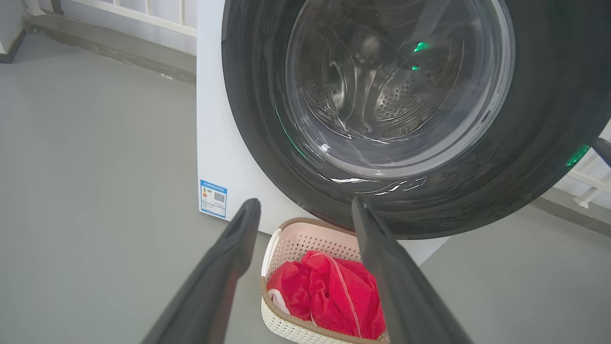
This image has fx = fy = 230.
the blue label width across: 0.07 metres
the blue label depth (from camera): 0.60 metres
